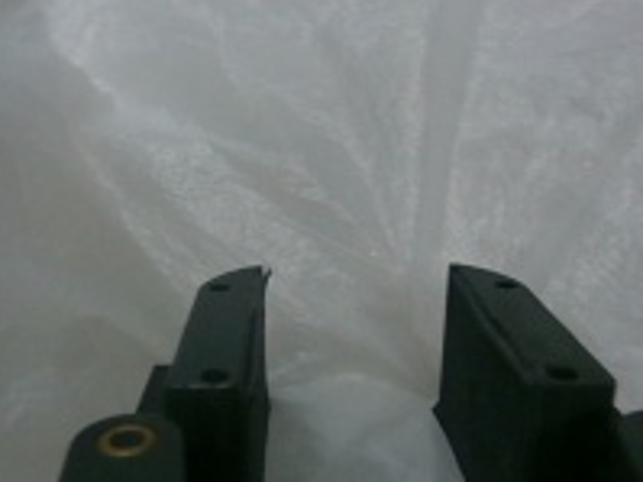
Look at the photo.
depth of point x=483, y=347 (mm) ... 90
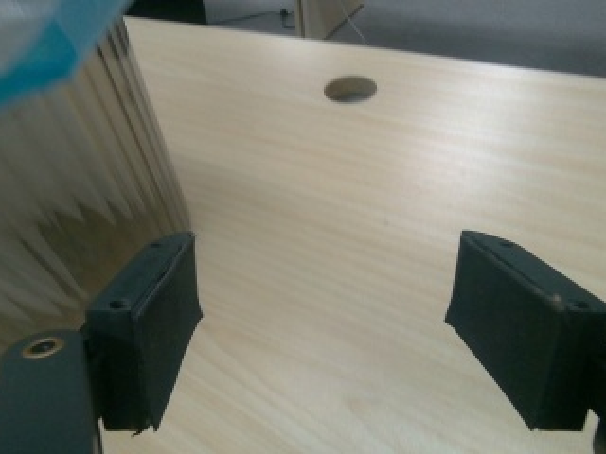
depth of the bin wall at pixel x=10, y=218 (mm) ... 186
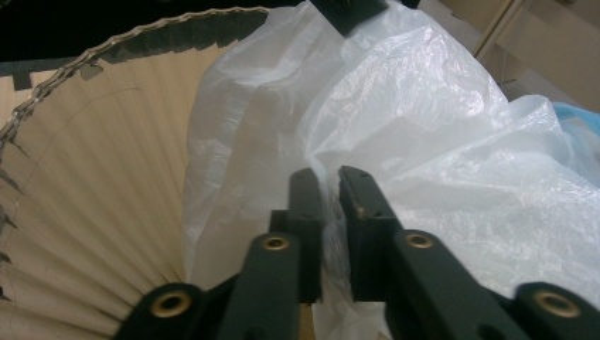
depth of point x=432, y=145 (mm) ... 123
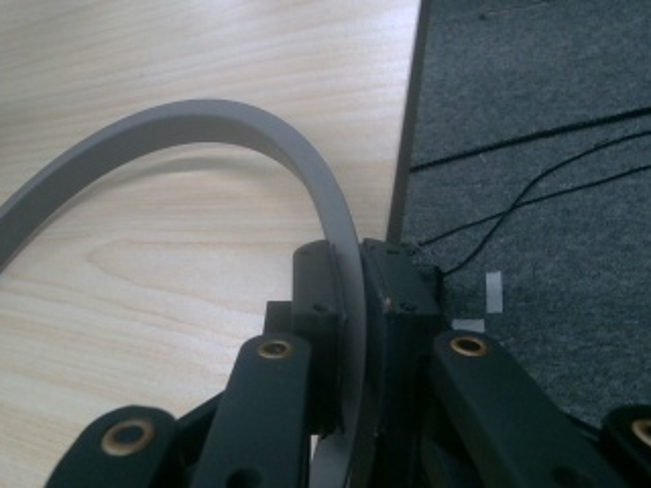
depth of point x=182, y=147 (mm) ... 203
